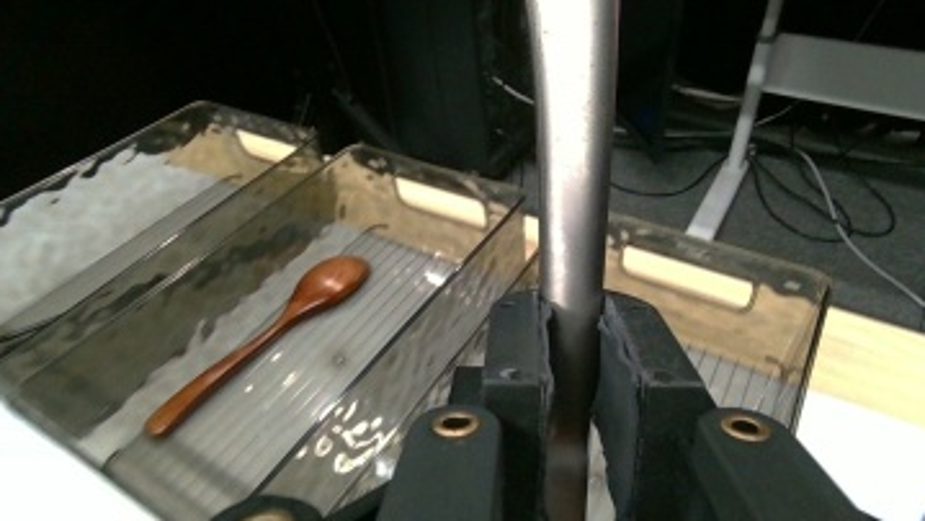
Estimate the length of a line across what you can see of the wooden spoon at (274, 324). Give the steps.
Physical size ≈ 17.5 cm
Endpoints: (144, 424), (362, 258)
Size in the image = √((362 - 144)² + (424 - 258)²) = 274 px
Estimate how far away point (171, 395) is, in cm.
36.2
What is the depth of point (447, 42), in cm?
136.0
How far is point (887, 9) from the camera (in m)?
1.31
